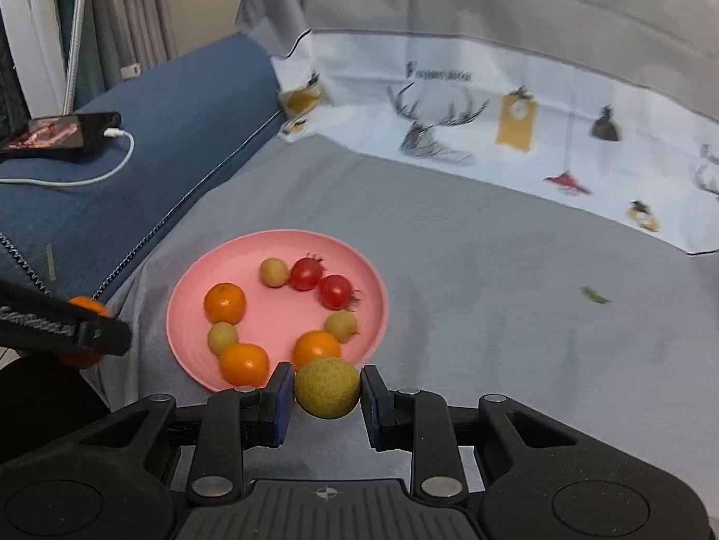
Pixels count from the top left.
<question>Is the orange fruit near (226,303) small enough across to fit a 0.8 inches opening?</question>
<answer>no</answer>
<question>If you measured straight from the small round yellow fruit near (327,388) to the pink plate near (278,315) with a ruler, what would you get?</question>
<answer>0.236 meters</answer>
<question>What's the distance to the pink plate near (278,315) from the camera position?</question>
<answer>0.365 meters</answer>
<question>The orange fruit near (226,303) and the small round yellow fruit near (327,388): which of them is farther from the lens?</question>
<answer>the orange fruit</answer>
